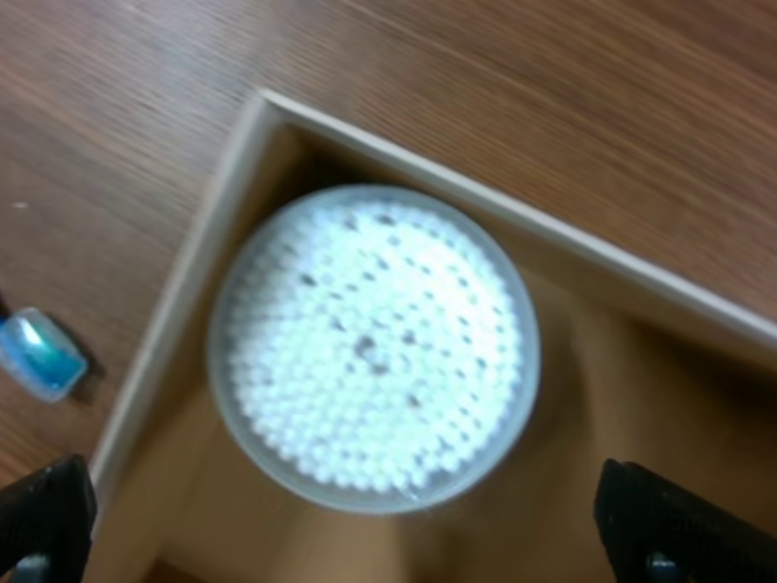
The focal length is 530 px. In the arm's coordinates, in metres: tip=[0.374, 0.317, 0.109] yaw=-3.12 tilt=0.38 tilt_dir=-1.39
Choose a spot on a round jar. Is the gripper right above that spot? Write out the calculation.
Round jar: pixel (371, 350)
Going straight down, the gripper lands at: (367, 420)
Error right in the image: about 0.000 m
Error up in the image: about 0.018 m
Image right, in the arm's axes = (cos(yaw), sin(yaw)) = (cos(-3.12), sin(-3.12)) = (-1.000, -0.022)
Image up, in the arm's axes = (-sin(yaw), cos(yaw)) = (0.022, -1.000)
Move = error right * image right + error up * image up = 0.000 * (-1.000, -0.022) + 0.018 * (0.022, -1.000) = (0.000, -0.018) m
Goal = tip + move = (0.374, 0.317) + (0.000, -0.018) = (0.374, 0.299) m
Distance to move = sqrt(0.000^2 + (-0.018)^2) = 0.018 m
Lined up (within 0.02 m)? 0.018 < 0.02, so yes
